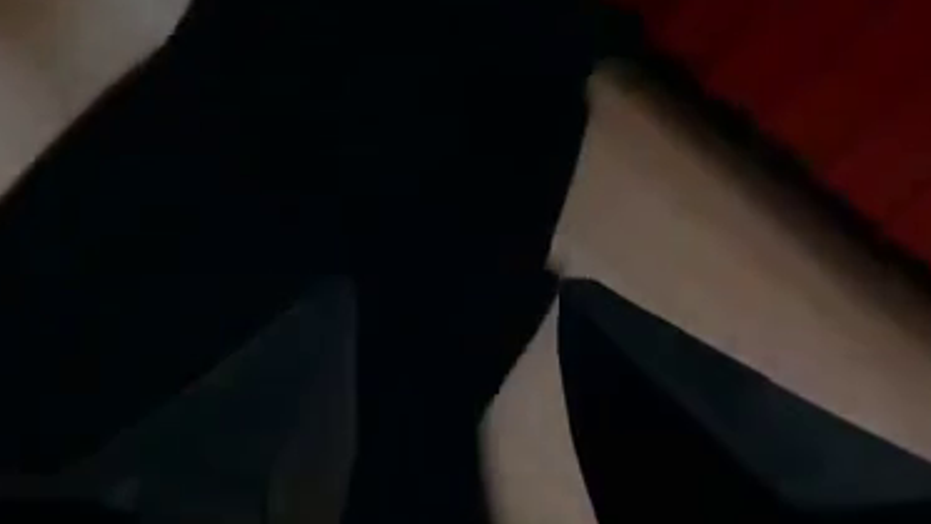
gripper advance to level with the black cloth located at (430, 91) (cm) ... 21
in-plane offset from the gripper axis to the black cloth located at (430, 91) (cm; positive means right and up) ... [1, -3]
